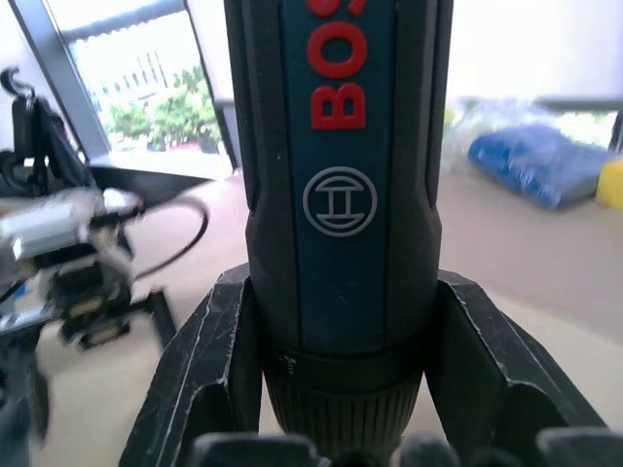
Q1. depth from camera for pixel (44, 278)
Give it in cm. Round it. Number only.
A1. 24

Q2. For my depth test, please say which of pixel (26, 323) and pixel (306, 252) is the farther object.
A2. pixel (26, 323)

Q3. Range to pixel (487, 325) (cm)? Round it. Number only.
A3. 6

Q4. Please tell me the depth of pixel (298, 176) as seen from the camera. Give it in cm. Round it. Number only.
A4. 6

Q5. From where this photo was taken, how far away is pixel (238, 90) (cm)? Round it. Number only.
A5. 6

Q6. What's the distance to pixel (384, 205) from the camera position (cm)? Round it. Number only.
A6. 6

